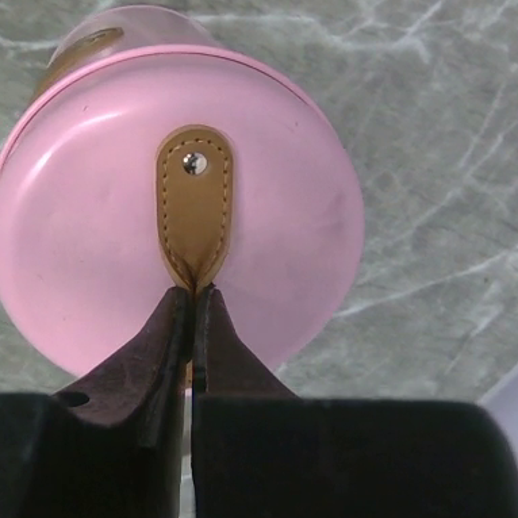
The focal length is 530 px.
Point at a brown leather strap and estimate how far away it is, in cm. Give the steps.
Location: (195, 157)
Endpoints: (158, 209), (231, 209)
Size in the image = 231 - 158 = 73 px
Actual size ≈ 1.8 cm
Depth = focal length × actual size / size in the image = 530 × 1.8 / 73 = 13.1 cm
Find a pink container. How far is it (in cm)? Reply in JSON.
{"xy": [81, 276], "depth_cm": 14.4}
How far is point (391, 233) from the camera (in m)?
0.346
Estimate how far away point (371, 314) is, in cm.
37.3
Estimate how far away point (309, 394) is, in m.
0.398
